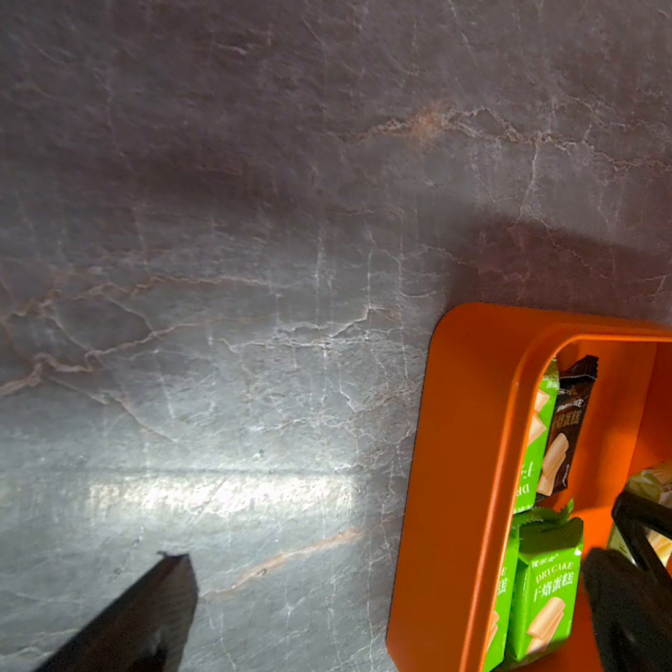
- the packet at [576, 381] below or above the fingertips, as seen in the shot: above
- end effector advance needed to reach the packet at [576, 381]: 11.6 centimeters
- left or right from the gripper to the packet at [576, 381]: right
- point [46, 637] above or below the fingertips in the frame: below
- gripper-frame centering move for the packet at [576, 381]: 9.5 centimeters right, 2.5 centimeters down
